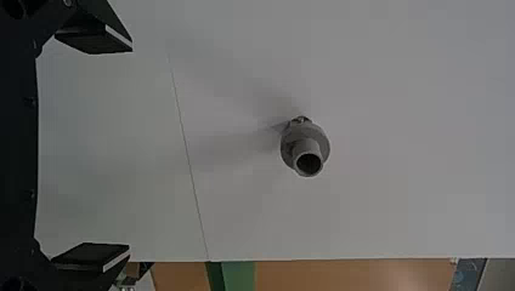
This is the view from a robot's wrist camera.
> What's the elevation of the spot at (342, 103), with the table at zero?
0 millimetres
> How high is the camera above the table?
411 millimetres
